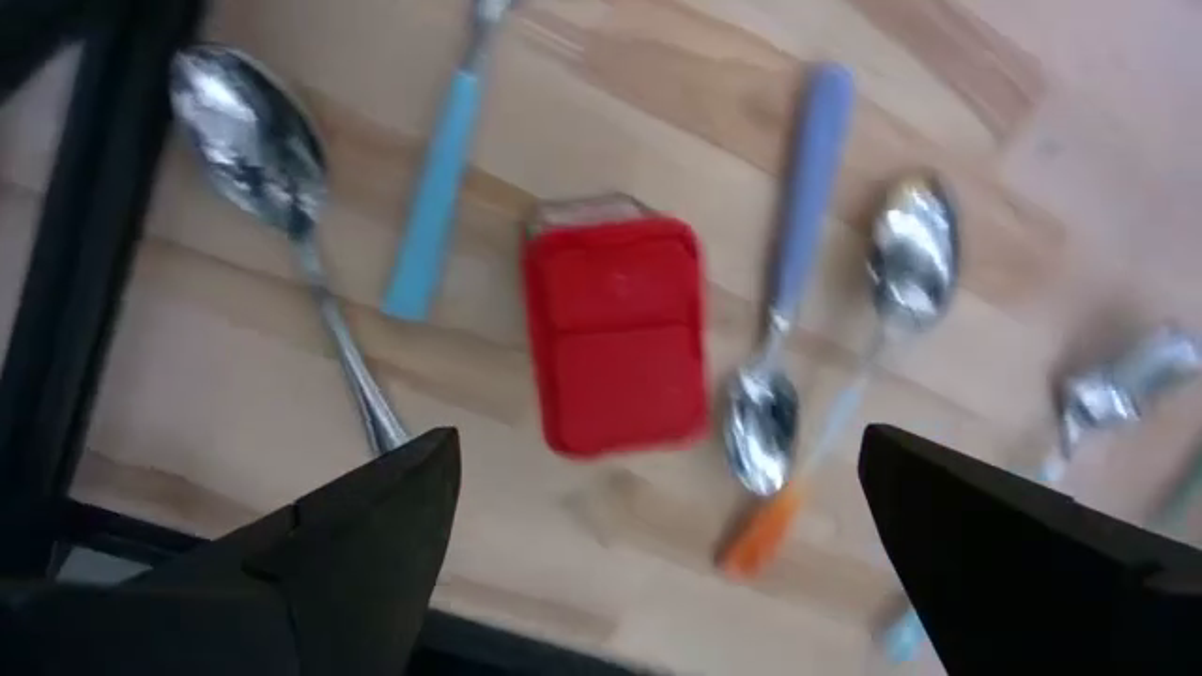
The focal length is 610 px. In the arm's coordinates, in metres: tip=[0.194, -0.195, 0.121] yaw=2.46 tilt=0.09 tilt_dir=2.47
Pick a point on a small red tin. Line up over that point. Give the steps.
Small red tin: pixel (616, 337)
Where the gripper would land: (625, 342)
Gap right in the picture: about -0.003 m
Gap up in the picture: about 0.002 m
Picture right, in the arm's axes = (cos(yaw), sin(yaw)) = (cos(2.46), sin(2.46)) = (-0.777, 0.630)
Picture up, in the arm's axes = (-sin(yaw), cos(yaw)) = (-0.630, -0.777)
Move = gap right * picture right + gap up * picture up = -0.003 * (-0.777, 0.630) + 0.002 * (-0.630, -0.777) = (0.001, -0.003) m
Target = tip + move = (0.194, -0.195) + (0.001, -0.003) = (0.195, -0.198) m
Distance to move = sqrt(0.001^2 + (-0.003)^2) = 0.003 m
Lined up before the move (within 0.02 m)? 0.003 < 0.02, so yes
